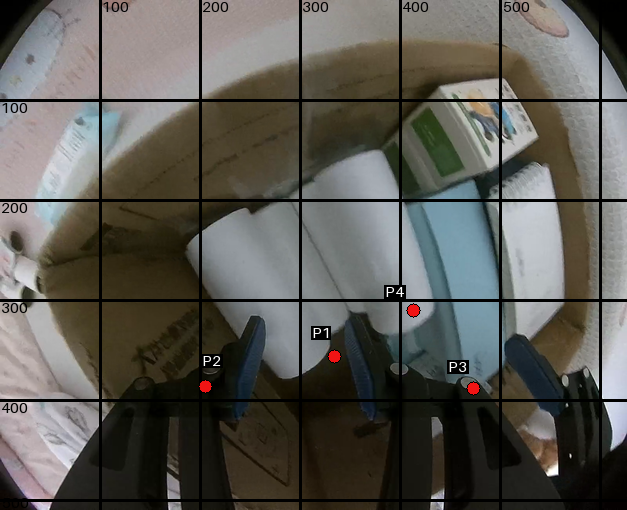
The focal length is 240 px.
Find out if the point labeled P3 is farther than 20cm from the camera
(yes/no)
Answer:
No.
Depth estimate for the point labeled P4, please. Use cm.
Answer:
13.3
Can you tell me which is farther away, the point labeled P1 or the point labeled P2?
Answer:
point labeled P1
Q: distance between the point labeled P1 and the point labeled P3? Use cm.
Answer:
19.7
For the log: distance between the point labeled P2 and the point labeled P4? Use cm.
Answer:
11.7
